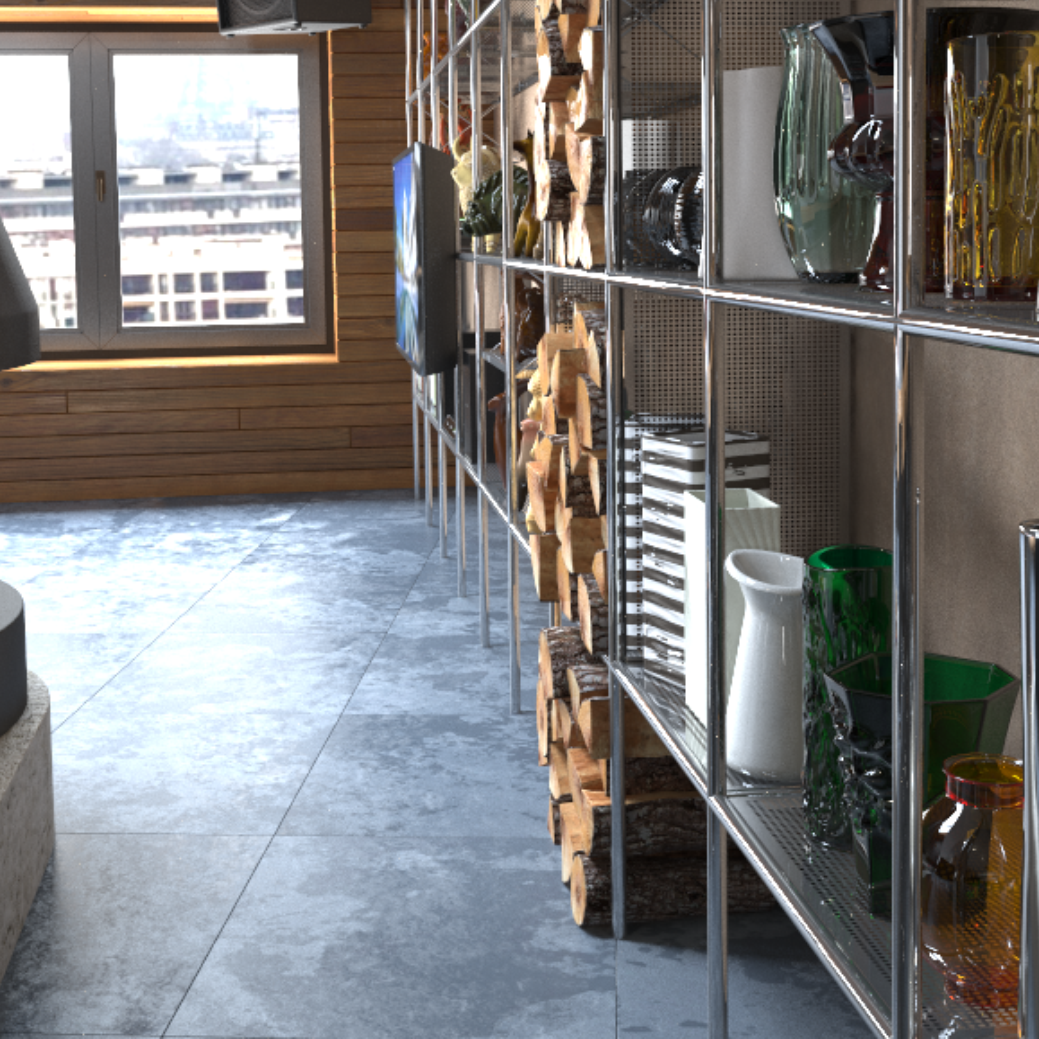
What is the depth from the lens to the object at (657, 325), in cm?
260.7
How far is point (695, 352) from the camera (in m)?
2.370
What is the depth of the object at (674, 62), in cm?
237.8
